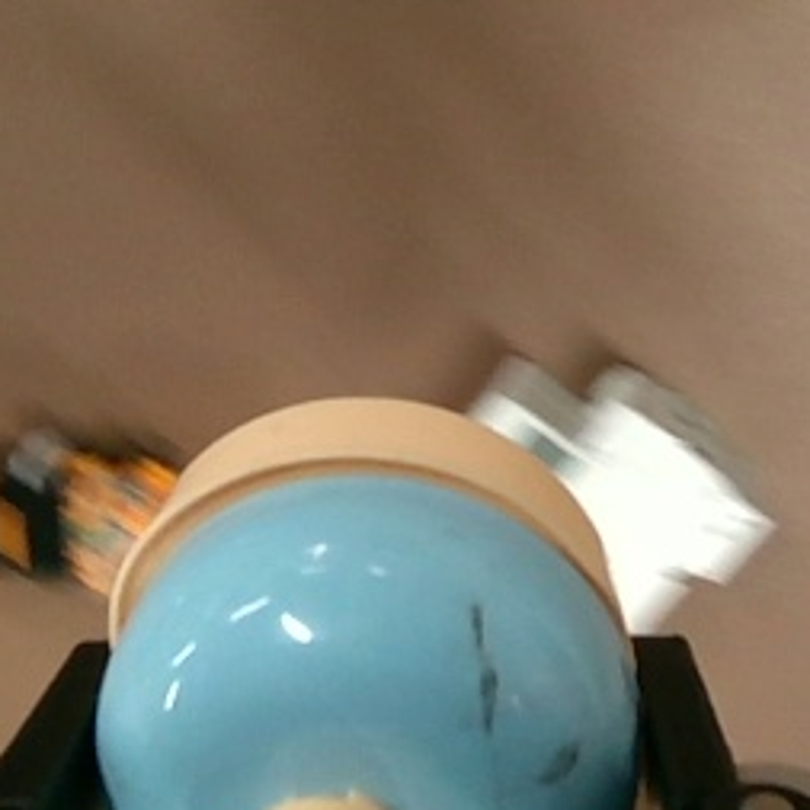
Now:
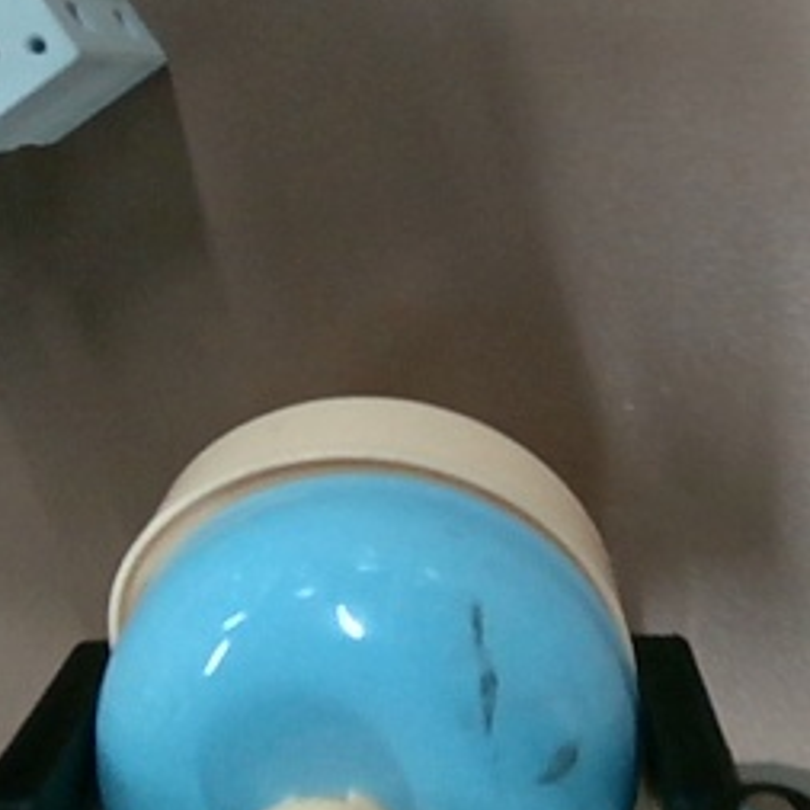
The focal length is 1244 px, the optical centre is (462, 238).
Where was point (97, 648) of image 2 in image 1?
on the gripper
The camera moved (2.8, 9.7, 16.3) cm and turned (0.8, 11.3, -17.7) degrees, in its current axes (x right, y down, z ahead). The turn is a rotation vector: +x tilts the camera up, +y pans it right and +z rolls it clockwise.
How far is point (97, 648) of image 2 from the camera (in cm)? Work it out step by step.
Match in image 1: it moves with the camera, so can't triangulate
Depth ≈ 15.3 cm
